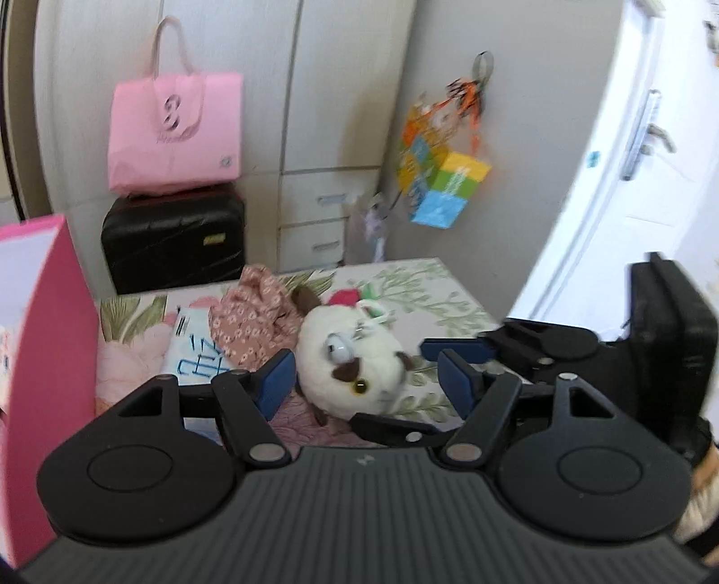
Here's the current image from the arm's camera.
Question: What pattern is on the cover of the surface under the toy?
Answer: It has a pattern of green leaves and pink flowers on a pale background.

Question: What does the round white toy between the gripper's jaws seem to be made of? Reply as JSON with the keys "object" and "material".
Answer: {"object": "round white toy", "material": "soft plush fabric"}

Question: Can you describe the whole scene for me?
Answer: A black gripper reaches over a surface with a floral cover, where a round white plush toy sits beside a dusty pink piece of fabric and a white and blue packet. Behind them, a pink bag rests on a black case in front of pale cabinets. A colourful bag hangs on the grey wall to the right, next to a white door.

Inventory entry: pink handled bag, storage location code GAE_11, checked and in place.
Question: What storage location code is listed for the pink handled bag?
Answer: The storage location code is GAE_11.

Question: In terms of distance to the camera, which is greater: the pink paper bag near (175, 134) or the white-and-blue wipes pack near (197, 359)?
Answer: the pink paper bag

